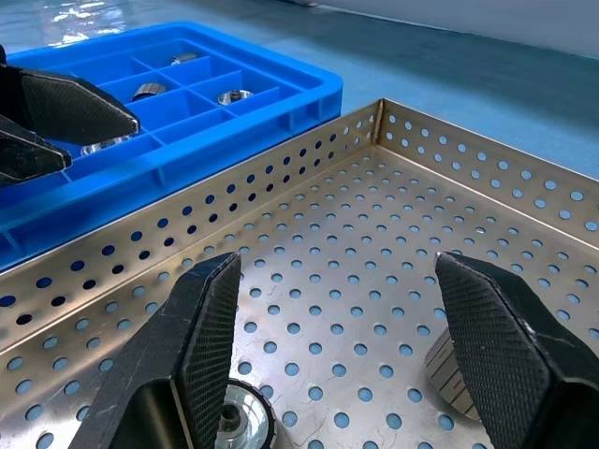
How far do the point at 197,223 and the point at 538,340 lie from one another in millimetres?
187

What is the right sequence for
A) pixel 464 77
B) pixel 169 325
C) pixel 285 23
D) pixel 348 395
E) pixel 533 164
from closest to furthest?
pixel 169 325
pixel 348 395
pixel 533 164
pixel 464 77
pixel 285 23

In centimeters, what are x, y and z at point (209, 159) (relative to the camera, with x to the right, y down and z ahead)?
(-4.9, -3.8, 21.0)

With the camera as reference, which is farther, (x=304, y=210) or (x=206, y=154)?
(x=304, y=210)

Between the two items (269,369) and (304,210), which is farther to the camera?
(304,210)

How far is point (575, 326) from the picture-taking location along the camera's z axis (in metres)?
0.183

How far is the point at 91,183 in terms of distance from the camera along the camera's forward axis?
0.559 feet

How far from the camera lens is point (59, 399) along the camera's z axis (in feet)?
0.510

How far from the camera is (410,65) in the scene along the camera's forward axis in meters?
0.440

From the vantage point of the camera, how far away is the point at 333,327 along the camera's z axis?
18.4 cm

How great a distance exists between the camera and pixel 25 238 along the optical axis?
0.159 meters

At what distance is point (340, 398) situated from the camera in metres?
0.158

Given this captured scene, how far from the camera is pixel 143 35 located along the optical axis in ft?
1.163

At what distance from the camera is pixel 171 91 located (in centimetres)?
29.3

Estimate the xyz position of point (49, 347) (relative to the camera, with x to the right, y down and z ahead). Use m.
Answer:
(-0.117, 0.057, 0.173)

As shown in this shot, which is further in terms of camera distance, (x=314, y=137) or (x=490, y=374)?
(x=314, y=137)

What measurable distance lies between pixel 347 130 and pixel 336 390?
0.189 meters

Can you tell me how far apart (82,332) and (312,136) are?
0.178 meters

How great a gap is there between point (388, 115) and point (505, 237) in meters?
0.127

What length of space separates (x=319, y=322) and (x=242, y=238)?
0.076 metres

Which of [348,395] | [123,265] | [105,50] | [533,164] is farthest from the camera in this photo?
[105,50]

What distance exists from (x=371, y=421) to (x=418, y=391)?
0.026 meters

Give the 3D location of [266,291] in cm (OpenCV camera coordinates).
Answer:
(-1.6, 3.5, 20.0)
